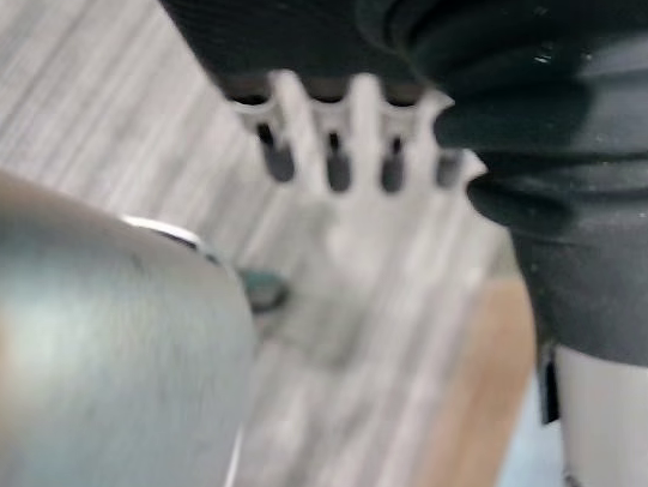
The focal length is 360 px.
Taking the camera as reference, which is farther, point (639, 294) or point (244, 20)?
point (244, 20)

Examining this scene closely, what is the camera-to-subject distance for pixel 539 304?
7.8 centimetres

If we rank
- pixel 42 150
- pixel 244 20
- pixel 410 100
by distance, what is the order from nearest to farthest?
pixel 244 20 → pixel 410 100 → pixel 42 150

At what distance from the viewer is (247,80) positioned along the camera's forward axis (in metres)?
0.113

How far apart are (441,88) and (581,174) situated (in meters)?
0.030

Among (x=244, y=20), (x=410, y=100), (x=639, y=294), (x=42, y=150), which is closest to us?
(x=639, y=294)

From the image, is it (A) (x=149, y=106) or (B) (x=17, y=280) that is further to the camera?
(A) (x=149, y=106)

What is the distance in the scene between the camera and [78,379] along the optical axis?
103 mm

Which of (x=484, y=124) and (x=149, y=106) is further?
(x=149, y=106)

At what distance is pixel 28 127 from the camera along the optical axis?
540 millimetres

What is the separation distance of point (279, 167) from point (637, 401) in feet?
0.518

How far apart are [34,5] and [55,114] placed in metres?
0.165

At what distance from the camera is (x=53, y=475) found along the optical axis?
95mm

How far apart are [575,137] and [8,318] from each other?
0.410ft

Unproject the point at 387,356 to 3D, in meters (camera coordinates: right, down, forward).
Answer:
(0.107, 0.191, 0.595)

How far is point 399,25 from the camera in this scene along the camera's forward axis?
68mm

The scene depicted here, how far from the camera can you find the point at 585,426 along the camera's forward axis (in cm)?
8.1

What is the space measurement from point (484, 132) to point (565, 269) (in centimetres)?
3.1

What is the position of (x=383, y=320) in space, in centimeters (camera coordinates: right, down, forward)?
(10.1, 13.0, 59.9)

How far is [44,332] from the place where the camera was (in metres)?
0.098

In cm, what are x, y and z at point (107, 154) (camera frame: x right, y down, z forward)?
(-31.0, -12.7, 55.1)

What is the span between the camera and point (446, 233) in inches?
24.90
